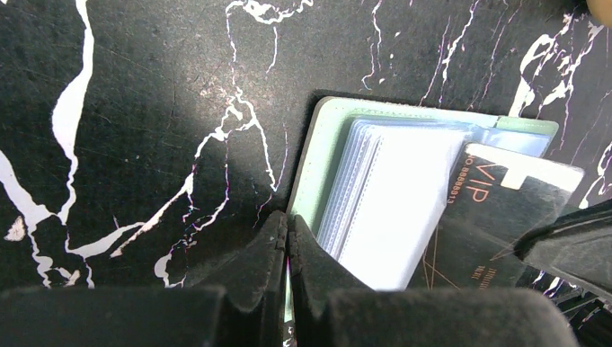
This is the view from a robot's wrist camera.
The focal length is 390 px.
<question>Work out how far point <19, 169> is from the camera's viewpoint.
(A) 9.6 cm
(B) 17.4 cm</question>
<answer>(A) 9.6 cm</answer>
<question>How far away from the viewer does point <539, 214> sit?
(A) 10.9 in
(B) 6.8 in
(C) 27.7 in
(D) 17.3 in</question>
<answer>(B) 6.8 in</answer>
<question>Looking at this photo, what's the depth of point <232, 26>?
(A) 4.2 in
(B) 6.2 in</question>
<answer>(A) 4.2 in</answer>
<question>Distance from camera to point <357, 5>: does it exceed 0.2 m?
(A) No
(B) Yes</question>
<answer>(A) No</answer>
